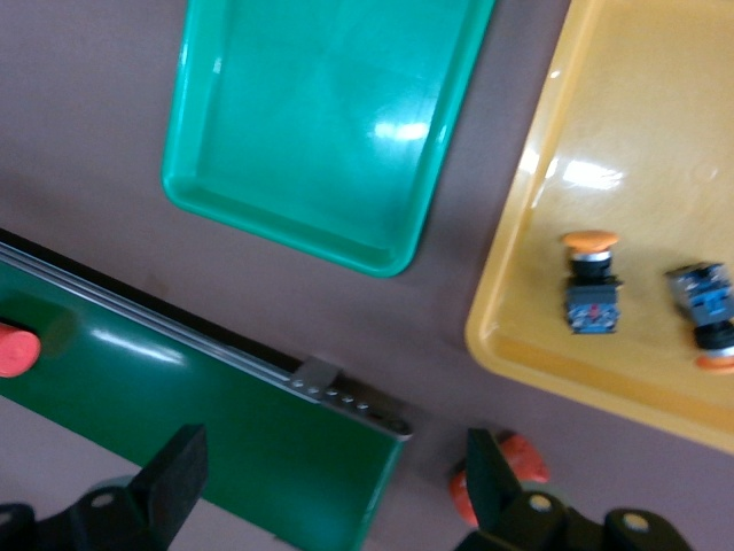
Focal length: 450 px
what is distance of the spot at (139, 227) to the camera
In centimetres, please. 46.5
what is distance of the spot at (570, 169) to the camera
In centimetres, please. 35.2
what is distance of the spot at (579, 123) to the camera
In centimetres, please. 34.3
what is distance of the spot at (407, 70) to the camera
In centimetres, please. 36.8
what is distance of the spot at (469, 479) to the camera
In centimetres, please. 14.2
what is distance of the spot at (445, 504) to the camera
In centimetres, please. 44.1
